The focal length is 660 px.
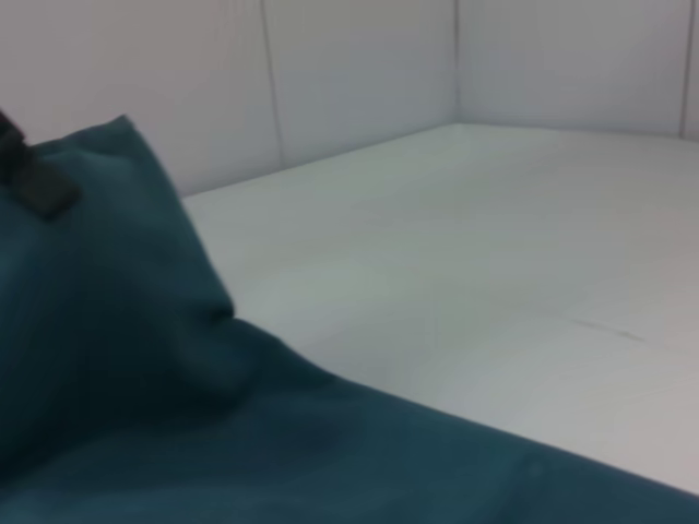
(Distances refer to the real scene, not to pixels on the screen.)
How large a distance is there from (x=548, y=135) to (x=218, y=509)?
87.4 centimetres

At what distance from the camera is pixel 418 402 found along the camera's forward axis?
36.8 centimetres

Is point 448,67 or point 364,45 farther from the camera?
point 448,67

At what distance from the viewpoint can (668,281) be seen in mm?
491

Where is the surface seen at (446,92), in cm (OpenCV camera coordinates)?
(15.9, -30.4, 117.0)

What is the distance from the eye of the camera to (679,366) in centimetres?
38.3

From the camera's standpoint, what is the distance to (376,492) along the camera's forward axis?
0.971 feet

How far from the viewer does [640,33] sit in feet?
3.023

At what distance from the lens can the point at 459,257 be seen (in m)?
0.573

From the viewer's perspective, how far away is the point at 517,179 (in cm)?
80.2

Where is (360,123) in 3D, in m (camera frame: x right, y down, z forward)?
(0.008, -0.226, 1.062)

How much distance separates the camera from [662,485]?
27.2cm

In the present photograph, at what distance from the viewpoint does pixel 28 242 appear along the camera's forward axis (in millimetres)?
321

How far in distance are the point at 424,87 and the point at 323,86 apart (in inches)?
8.56

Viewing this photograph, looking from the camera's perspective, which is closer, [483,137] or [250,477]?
[250,477]

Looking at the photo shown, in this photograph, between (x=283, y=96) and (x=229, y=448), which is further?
(x=283, y=96)

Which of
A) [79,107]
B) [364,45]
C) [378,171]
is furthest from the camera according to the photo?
[364,45]

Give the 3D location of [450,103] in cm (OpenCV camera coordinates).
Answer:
(16.9, -28.8, 118.3)

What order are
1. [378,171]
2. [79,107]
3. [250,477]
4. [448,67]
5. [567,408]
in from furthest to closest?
[448,67]
[378,171]
[79,107]
[567,408]
[250,477]

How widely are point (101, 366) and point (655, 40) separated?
0.856 metres

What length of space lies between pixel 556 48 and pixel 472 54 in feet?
0.522

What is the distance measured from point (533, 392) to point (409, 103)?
2.712 feet

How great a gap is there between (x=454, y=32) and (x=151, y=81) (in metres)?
0.558
